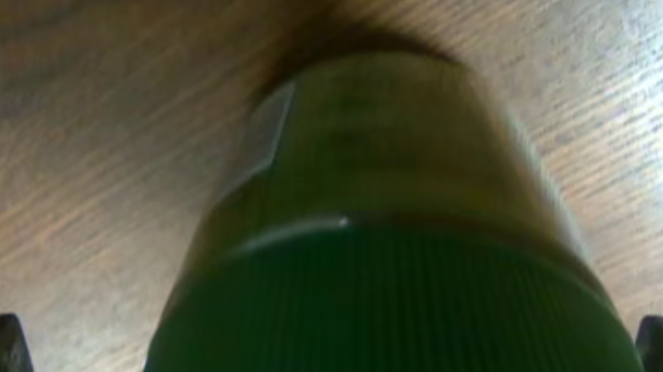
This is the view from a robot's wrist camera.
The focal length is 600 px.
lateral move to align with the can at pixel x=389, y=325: right: 0.6 cm
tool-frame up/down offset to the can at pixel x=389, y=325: up: 3.0 cm
